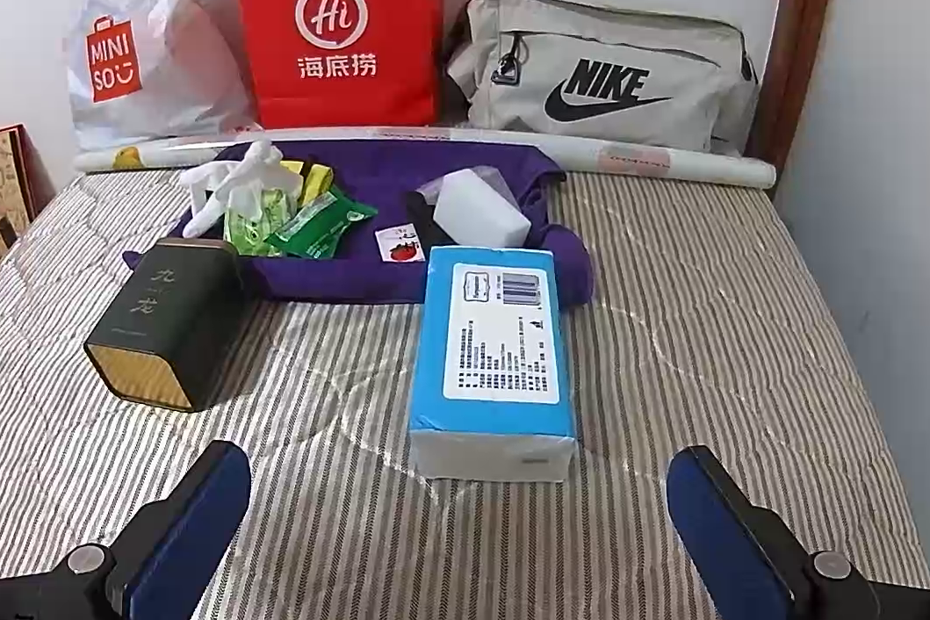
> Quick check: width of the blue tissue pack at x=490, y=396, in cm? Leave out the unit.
8.7
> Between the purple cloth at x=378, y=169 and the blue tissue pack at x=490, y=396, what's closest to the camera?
blue tissue pack
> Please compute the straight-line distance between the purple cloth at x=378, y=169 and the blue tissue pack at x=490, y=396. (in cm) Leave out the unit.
34.1
